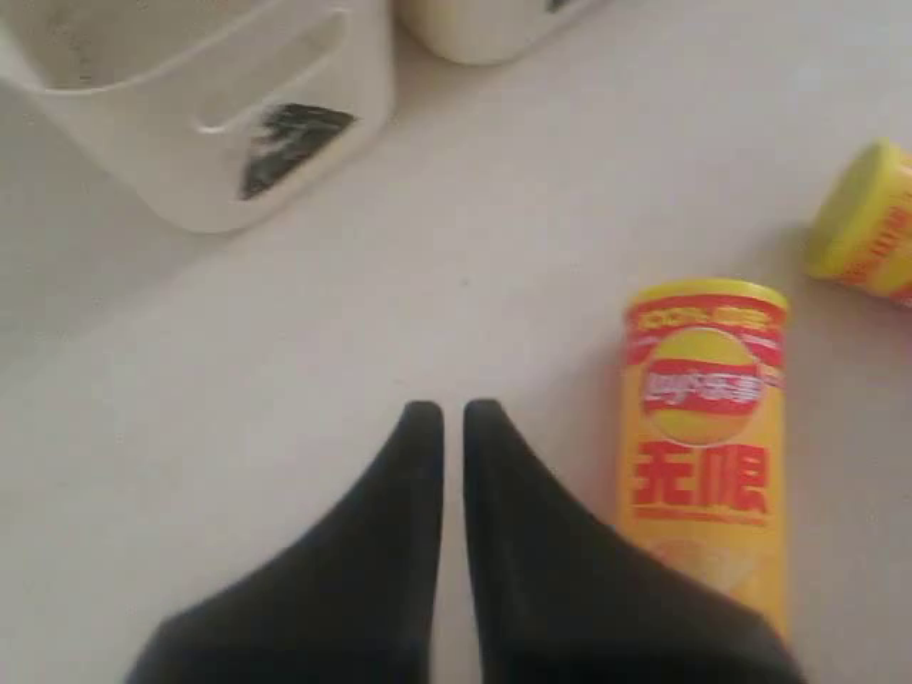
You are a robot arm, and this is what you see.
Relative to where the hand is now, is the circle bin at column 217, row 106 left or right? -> left
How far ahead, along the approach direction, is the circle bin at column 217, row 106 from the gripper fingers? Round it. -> 21 cm
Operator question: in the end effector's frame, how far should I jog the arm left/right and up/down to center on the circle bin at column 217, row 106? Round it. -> left: 10 cm, up: 5 cm
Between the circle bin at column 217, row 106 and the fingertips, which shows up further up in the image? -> the circle bin at column 217, row 106
